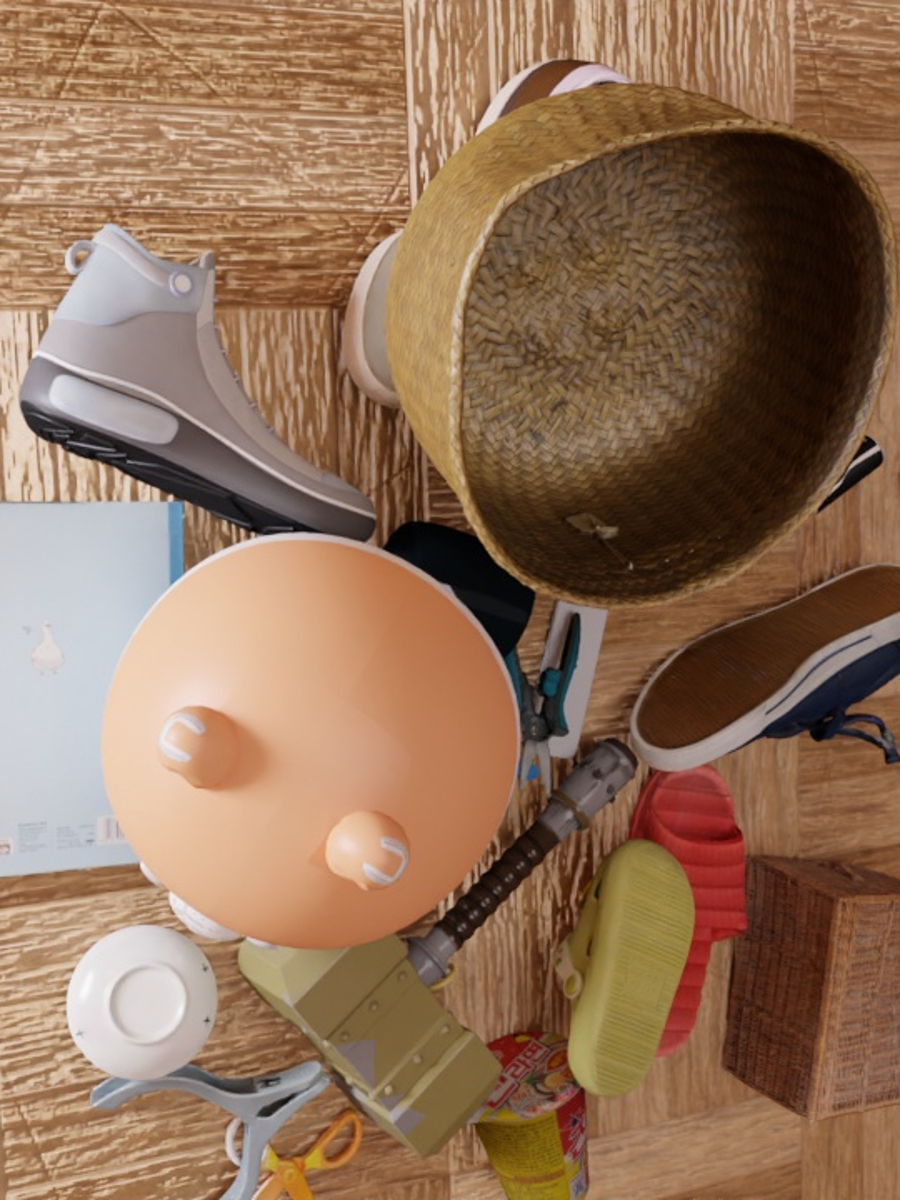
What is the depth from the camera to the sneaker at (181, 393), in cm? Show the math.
Edges: (29, 364), (376, 516)
Actual span across the view ≈ 25.4 cm
Span in the image = √((376 − 29)² + (516 − 364)²) = 379 px
Focal length ≈ 1530 px
Distance = focal length × actual span / span in the image = 1530 × 25.4 / 379 = 102.5 cm
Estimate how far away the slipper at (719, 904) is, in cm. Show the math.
Edges: (654, 772), (688, 1039)
Actual span across the view ≈ 21.6 cm
Span in the image = √((688 − 654)² + (1039 − 772)²) = 269 px
Distance = focal length × actual span / span in the image = 1530 × 21.6 / 269 = 122.9 cm
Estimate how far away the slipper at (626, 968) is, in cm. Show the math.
Edges: (660, 846), (582, 1088)
Actual span across the view ≈ 19.3 cm
Span in the image = √((660 − 582)² + (1088 − 846)²) = 254 px
Distance = focal length × actual span / span in the image = 1530 × 19.3 / 254 = 116.3 cm
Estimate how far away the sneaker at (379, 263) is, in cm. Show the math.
Edges: (580, 60), (352, 379)
Actual span across the view ≈ 27.5 cm
Span in the image = √((580 − 352)² + (379 − 60)²) = 392 px
Distance = focal length × actual span / span in the image = 1530 × 27.5 / 392 = 107.3 cm
